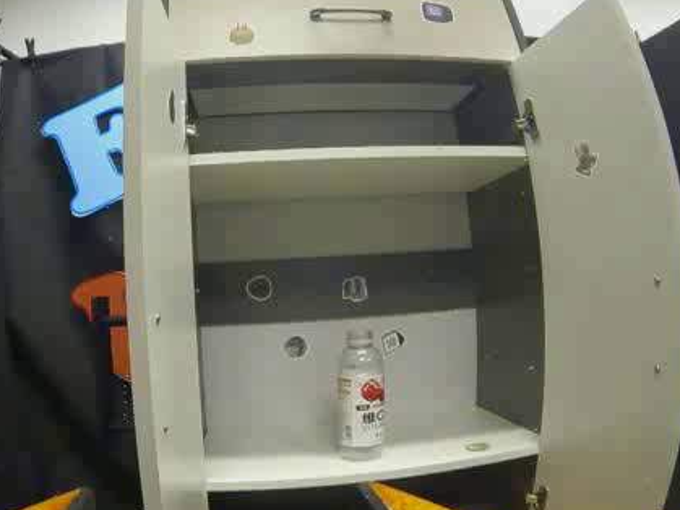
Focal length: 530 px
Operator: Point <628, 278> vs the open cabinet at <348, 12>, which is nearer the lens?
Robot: Point <628, 278> is nearer.
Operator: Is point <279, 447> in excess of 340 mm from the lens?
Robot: Yes.
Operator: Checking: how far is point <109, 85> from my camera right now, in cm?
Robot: Around 109.9 cm.
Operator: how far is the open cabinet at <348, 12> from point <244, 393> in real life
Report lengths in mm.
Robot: ~658 mm
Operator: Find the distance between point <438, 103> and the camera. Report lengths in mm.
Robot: The camera is 835 mm from point <438, 103>.
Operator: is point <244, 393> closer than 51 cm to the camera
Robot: No.
